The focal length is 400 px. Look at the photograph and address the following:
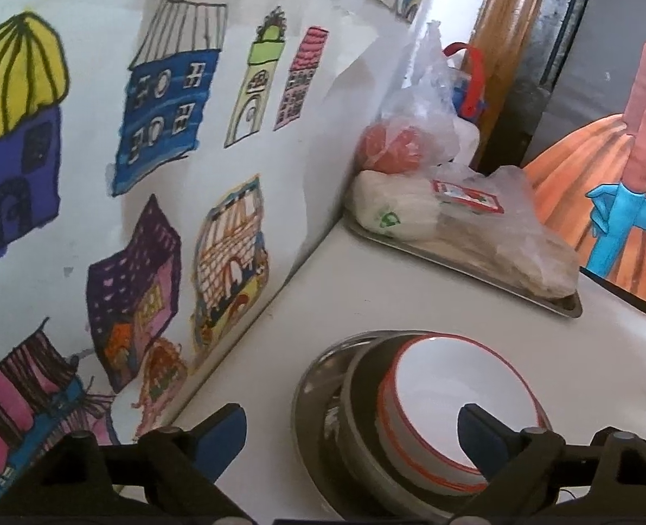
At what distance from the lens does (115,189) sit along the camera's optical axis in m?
0.111

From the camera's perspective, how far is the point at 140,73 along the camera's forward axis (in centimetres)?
10.1

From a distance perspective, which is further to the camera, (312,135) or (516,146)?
(516,146)

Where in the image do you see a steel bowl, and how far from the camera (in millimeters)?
(356,428), 172 millimeters

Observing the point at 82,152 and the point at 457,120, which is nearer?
the point at 82,152

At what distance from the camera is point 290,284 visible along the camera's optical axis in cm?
34.1

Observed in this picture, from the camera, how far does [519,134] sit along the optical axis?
718 mm

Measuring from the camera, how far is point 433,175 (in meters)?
0.439

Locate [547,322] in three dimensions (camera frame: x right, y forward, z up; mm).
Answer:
(247, 396, -61)

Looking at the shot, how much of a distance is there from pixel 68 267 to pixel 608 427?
0.402 meters

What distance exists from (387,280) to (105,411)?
28.7 centimetres

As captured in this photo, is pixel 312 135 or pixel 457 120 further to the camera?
pixel 457 120

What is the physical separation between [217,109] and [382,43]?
26.1 centimetres

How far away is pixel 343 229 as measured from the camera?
443 mm

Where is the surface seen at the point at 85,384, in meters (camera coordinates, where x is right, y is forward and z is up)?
(-0.085, 0.121, -0.040)

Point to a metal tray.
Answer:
(562, 308)

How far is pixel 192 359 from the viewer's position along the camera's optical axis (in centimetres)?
20.5

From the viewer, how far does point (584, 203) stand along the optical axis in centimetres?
72.5

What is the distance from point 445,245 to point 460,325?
0.340 ft

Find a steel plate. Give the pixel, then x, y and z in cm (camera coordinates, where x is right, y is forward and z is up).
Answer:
(313,417), at (-0.6, 20.3, -8.1)
